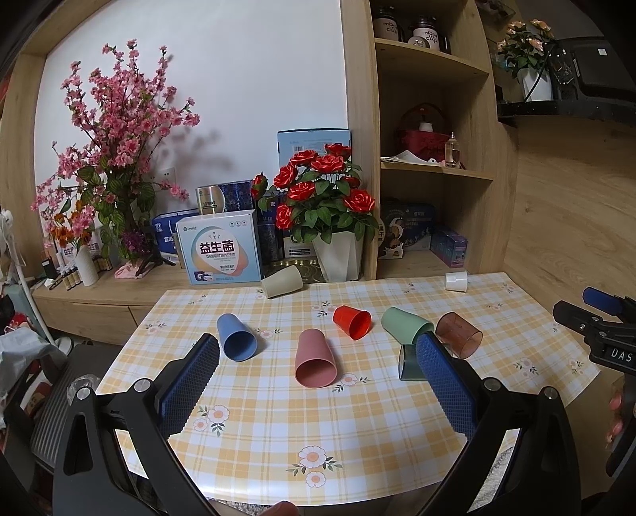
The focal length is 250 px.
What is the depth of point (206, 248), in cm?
74.8
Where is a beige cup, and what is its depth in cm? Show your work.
Pixel: (282, 282)
Endpoints: (262, 290), (300, 275)
Apparent span = sqrt((300 - 262)**2 + (290 - 275)**2) = 41 px
True span ~ 11.2 cm
Distance = focal length * true span / apparent span = 250 * 11.2 / 41 = 68.3 cm
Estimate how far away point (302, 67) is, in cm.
74.4
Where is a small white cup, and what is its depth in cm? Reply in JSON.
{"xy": [455, 282], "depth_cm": 63.0}
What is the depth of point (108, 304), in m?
0.699
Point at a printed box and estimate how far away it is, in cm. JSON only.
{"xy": [219, 254], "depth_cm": 76.0}
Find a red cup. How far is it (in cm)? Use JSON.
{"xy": [353, 322], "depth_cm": 52.2}
